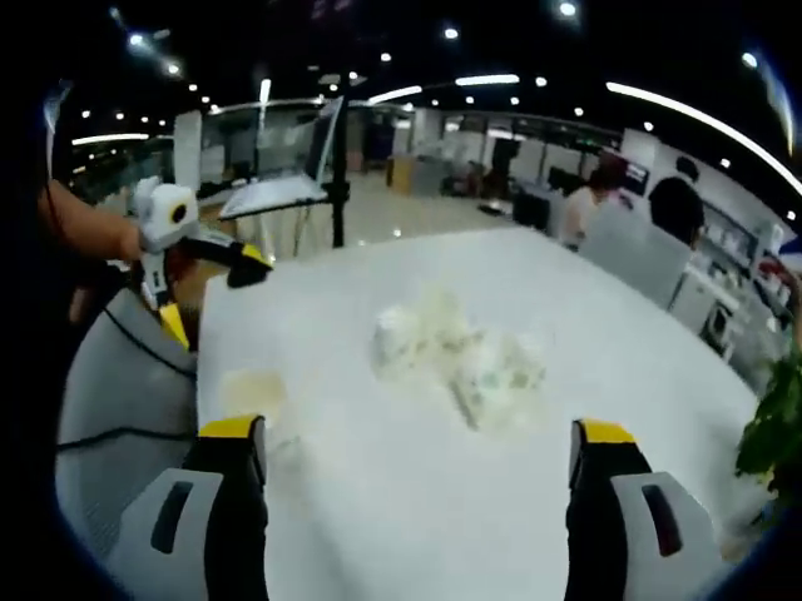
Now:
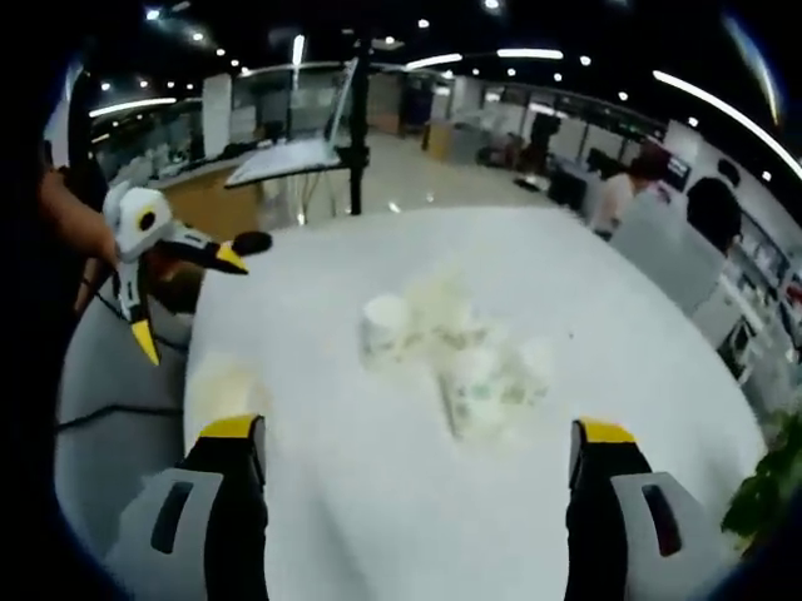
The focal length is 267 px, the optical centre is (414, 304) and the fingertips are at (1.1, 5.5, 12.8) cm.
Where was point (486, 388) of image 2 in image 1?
[495, 377]
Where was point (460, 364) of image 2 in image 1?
[468, 359]
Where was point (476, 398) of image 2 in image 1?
[487, 387]
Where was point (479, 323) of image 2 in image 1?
[476, 328]
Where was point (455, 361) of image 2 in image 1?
[461, 358]
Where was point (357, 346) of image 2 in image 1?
[369, 357]
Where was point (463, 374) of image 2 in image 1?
[471, 367]
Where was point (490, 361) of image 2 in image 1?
[493, 354]
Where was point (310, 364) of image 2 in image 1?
[326, 376]
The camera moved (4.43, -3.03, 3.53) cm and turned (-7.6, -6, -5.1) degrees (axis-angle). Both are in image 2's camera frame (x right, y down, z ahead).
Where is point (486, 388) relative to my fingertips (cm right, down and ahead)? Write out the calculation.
In image 1: (495, 377)
Lens distortion: small
Without the rotation = (495, 377) rotated by (7.6, 6, 5.1) degrees = (518, 350)
Shift in y = 350 - 388 = -38 px
Pixels from centre = 350 - 304 = 46 px
Depth = (focal length × move down - pixels from centre × move ahead) / shift = (267 × (-3.03) - 46 × 3.53) / (-38) = (-809.01 - 162.38) / (-38) = -971.39 / (-38) = 25.6 cm
Right of the camera ≈ 7.4 cm
Down from the camera ≈ 8.6 cm
Offset = (right, down, depth) - fingertips = (7.4, 8.6, 25.6) - (1.1, 5.5, 12.8) = (6.3, 3.1, 12.8) cm
Would closing now pinch that exact spot? no
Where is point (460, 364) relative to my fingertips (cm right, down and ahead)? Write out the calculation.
In image 1: (468, 359)
Lens distortion: small
Without the rotation = (468, 359) rotated by (7.6, 6, 5.1) degrees = (493, 330)
Shift in y = 330 - 364 = -34 px
Pixels from centre = 330 - 304 = 26 px
Depth = (focal length × move down - pixels from centre × move ahead) / shift = (267 × (-3.03) - 26 × 3.53) / (-34) = (-809.01 - 91.78) / (-34) = -900.79 / (-34) = 26.5 cm
Right of the camera ≈ 4.7 cm
Down from the camera ≈ 6.2 cm
Offset = (right, down, depth) - fingertips = (4.7, 6.2, 26.5) - (1.1, 5.5, 12.8) = (3.6, 0.7, 13.7) cm
Would closing now pinch that exact spot? no
